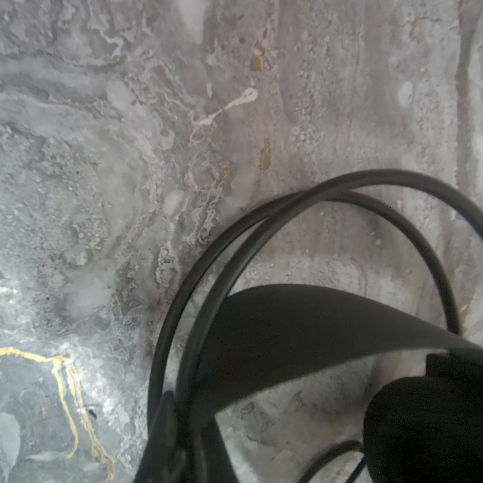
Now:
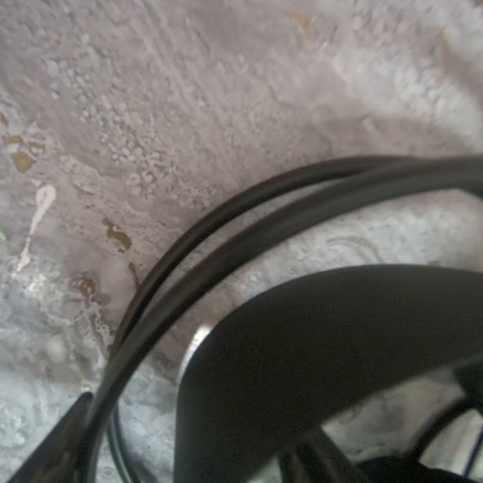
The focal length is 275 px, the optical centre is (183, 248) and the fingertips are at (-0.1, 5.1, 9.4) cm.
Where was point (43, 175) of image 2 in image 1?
[258, 82]
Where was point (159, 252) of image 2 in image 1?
[276, 187]
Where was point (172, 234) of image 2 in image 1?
[290, 183]
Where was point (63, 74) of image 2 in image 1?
[306, 43]
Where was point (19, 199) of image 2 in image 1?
[236, 82]
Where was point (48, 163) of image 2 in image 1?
[266, 78]
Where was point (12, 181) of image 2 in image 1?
[241, 68]
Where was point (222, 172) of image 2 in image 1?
[333, 168]
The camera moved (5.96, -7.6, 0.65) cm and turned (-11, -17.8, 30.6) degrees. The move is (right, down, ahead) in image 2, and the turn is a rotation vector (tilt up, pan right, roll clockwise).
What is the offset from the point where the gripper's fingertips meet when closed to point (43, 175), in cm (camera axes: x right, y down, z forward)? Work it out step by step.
Same point in image 1: (258, 82)
Lens distortion: small
Without the rotation = (258, 82) rotated by (11, 17.8, -30.6) degrees = (234, -67)
Disparity in y = -67 − 175 = -242 px
Pixels from centre = -67 − 248 = -315 px
Depth = (focal length × move down − pixels from centre × move ahead) / disparity = (275 × (-7.6) − (-315) × 0.65) / (-242) = (-2090 − (-204.75)) / (-242) = -1885.25 / (-242) = 7.8 cm
Right of the camera ≈ -4.0 cm
Down from the camera ≈ -1.9 cm
Offset = (right, down, depth) − fingertips = (-4.0, -1.9, 7.8) − (-0.1, 5.1, 9.4) = (-3.9, -7.0, -1.6) cm
Between the fingers? no
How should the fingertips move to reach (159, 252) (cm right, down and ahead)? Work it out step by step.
Same point in image 1: (276, 187)
Lens distortion: small
Without the rotation = (276, 187) rotated by (11, 17.8, -30.6) degrees = (320, 40)
Disparity in y = 40 − 252 = -212 px
Pixels from centre = 40 − 248 = -208 px
Depth = (focal length × move down − pixels from centre × move ahead) / disparity = (275 × (-7.6) − (-208) × 0.65) / (-212) = (-2090 − (-135.2)) / (-212) = -1954.8 / (-212) = 9.2 cm
Right of the camera = (x − centre x) × depth / focal length = (159 − 183) × 9.2 / 275 = -0.8 cm
Down from the camera = (y − centre y) × depth / focal length = (252 − 248) × 9.2 / 275 = 0.1 cm
Offset = (right, down, depth) − fingertips = (-0.8, 0.1, 9.2) − (-0.1, 5.1, 9.4) = (-0.7, -5.0, -0.2) cm
Between the fingers? no
